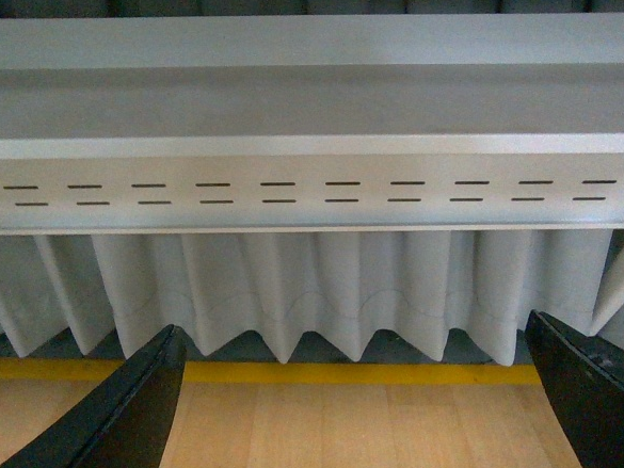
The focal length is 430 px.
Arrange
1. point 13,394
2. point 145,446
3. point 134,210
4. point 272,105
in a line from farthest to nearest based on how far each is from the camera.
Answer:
point 13,394
point 134,210
point 272,105
point 145,446

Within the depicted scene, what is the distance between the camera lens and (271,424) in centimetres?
72.0

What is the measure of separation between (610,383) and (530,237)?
0.696 m

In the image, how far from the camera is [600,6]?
0.520 m

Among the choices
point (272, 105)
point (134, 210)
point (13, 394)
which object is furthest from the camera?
point (13, 394)

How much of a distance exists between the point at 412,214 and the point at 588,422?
1.881 feet

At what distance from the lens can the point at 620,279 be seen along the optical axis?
69.9 cm

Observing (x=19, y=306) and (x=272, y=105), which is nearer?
(x=272, y=105)

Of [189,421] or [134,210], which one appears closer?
[134,210]

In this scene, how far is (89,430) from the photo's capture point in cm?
6.6

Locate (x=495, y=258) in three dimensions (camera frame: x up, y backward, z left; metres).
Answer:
(-0.042, -0.729, -0.312)

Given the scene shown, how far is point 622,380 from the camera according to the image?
74 millimetres

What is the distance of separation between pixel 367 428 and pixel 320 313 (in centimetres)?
20.9

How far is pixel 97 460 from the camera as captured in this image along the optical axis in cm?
6.5

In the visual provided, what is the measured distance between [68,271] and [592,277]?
90.9cm

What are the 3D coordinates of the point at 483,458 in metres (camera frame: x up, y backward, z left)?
(-0.357, -0.675, -0.272)

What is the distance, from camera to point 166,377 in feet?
0.287

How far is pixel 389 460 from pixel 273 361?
0.249m

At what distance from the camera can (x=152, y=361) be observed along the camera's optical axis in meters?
0.082

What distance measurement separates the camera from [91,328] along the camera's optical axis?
2.437 ft

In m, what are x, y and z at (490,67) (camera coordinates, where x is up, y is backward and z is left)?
(0.201, -0.514, -0.215)

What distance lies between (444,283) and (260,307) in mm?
338

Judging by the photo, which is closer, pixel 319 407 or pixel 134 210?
pixel 134 210
